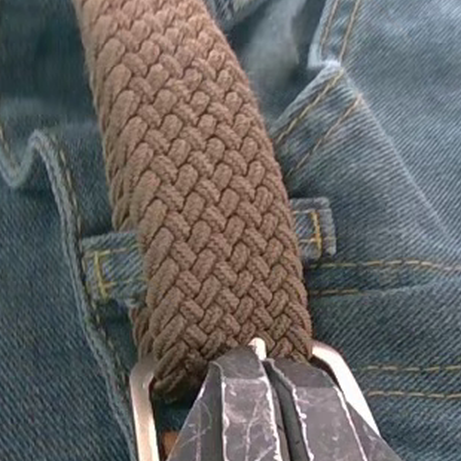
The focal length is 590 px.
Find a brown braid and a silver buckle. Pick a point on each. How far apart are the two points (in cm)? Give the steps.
Brown braid: at (189, 171), depth ~ 10.1 cm
Silver buckle: at (140, 412), depth ~ 9.6 cm
Offset across the image ~ 4.1 cm
Depth offset = 10.1 - 9.6 = 0.5 cm
Total distance = sqrt(offset across the image**2 + depth offset**2) = sqrt(4.1**2 + 0.5**2) = 4.1 cm
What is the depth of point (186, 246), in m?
0.098
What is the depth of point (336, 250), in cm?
11.9
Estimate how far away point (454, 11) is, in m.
0.175
